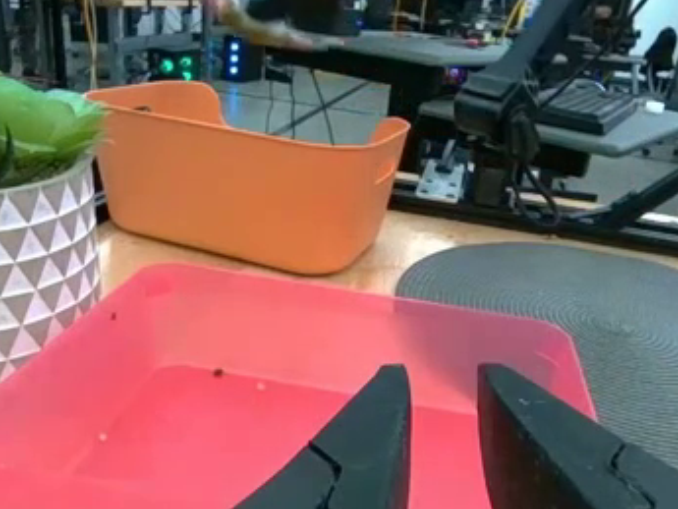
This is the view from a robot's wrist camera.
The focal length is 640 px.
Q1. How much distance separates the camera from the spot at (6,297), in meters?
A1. ~0.33 meters

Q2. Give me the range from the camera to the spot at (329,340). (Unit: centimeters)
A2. ~39 centimeters

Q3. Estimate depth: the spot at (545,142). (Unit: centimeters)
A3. ~107 centimeters

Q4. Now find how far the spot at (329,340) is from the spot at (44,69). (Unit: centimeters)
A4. ~407 centimeters

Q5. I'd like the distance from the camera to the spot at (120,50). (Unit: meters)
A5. ~4.25 meters

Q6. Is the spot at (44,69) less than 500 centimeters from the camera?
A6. yes

